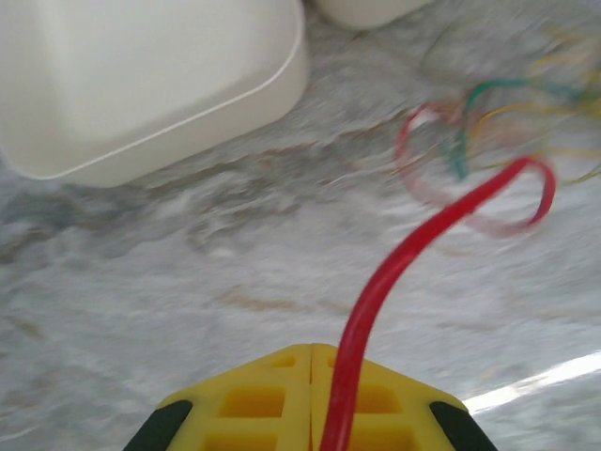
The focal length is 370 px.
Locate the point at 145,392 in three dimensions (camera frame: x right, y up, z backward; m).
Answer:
(-0.141, -0.146, -0.321)

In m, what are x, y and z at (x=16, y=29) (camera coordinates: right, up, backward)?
(-0.265, 0.180, -0.335)

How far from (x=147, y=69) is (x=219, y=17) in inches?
3.31

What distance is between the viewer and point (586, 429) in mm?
258

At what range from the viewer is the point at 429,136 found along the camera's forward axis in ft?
0.98

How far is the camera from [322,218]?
30.8cm

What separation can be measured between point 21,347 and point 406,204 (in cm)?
38.1

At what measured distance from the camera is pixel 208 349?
31.5cm

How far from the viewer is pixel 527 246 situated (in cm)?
27.7

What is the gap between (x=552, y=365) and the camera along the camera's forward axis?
0.27 metres

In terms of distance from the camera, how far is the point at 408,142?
301 millimetres

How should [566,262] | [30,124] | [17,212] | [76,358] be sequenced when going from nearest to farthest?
[566,262], [30,124], [76,358], [17,212]

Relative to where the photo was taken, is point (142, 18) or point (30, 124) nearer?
point (30, 124)

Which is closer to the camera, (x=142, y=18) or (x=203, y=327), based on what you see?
(x=203, y=327)

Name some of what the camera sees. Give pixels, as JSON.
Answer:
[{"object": "red cable", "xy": [413, 249]}]

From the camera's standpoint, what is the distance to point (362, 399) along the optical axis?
7.2 centimetres

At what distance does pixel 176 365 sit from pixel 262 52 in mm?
285

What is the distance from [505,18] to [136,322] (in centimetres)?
40.7
